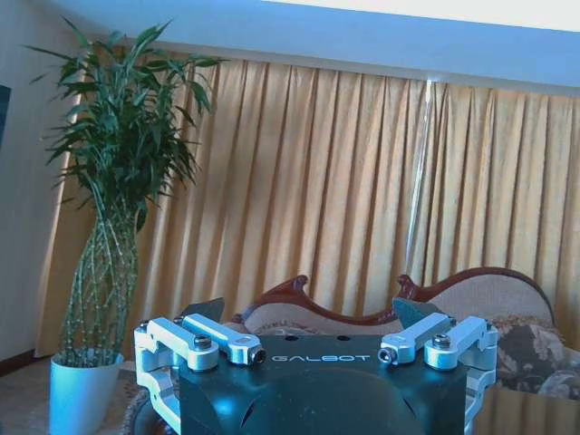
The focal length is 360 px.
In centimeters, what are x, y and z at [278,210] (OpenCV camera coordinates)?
(-8.8, -8.1, 253.8)

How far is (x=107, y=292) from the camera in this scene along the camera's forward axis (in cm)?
186.6

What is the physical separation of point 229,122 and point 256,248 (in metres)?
0.932

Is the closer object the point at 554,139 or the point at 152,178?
the point at 152,178

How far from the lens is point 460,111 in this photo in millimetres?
2560

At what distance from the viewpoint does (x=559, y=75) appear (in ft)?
7.032

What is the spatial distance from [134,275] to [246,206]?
91.5 cm

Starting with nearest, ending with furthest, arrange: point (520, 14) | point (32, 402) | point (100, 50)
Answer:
point (520, 14) < point (32, 402) < point (100, 50)

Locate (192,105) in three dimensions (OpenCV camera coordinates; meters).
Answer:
(-0.714, -0.845, 2.580)

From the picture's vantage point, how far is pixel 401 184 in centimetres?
249.7

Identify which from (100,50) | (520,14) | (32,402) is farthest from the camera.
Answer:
(100,50)

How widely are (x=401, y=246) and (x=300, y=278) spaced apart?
0.884 m

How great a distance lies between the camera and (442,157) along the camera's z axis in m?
2.536

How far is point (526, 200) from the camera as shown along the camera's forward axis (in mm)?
2494

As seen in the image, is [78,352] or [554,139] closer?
[78,352]

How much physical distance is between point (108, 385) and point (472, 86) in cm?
299.2

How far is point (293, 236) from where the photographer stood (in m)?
2.513

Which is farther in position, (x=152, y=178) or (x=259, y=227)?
(x=259, y=227)

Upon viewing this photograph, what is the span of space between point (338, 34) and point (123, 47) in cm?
157.9

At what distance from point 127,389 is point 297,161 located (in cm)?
187.4

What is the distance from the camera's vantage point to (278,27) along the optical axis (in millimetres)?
2025

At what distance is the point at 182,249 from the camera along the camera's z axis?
251.1cm

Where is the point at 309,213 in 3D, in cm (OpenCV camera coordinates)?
(12.9, -6.1, 251.6)
